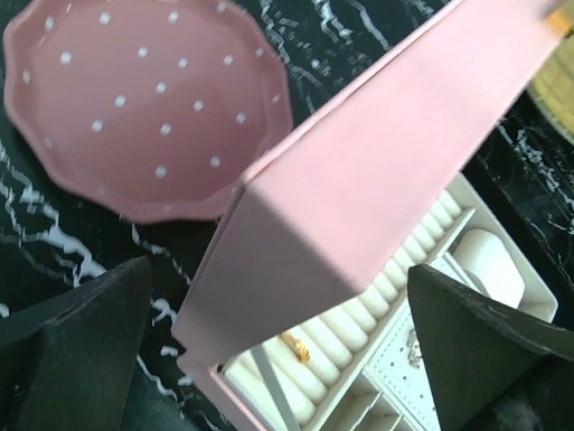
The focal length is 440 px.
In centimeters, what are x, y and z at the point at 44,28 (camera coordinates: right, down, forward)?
(-16.1, -12.4, 28.7)

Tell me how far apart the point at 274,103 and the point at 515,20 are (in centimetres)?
25.4

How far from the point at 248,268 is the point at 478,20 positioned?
8.0 centimetres

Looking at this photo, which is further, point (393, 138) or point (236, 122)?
point (236, 122)

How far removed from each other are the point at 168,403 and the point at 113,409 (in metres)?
0.178

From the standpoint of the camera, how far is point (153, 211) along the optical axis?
0.288 meters

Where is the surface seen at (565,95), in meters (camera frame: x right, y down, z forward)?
(0.334, -0.144, 0.519)

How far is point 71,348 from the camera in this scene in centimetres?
9.2

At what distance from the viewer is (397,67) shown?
0.089 metres

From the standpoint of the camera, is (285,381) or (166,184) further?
(166,184)

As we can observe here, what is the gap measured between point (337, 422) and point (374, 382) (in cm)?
3.2

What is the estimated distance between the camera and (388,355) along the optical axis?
27.0 cm

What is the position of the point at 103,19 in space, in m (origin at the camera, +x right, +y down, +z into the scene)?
(-0.131, -0.140, 0.311)

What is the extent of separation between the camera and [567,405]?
0.220 feet

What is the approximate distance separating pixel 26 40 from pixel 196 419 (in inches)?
10.50

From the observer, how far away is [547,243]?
489mm

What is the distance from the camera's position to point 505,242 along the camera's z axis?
33.5cm

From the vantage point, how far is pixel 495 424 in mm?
90

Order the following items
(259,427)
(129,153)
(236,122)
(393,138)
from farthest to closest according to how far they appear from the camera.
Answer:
(236,122), (129,153), (259,427), (393,138)

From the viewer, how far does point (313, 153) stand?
0.075 metres

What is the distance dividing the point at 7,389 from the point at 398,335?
0.243m

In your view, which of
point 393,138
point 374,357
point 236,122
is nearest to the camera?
point 393,138

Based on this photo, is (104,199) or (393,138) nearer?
(393,138)
